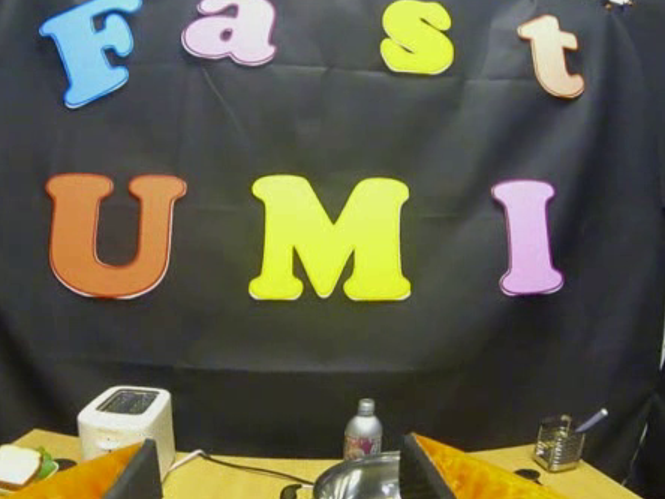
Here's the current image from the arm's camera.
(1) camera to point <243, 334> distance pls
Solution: 100.1 cm.
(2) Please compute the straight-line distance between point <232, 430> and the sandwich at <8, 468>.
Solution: 51.1 cm.
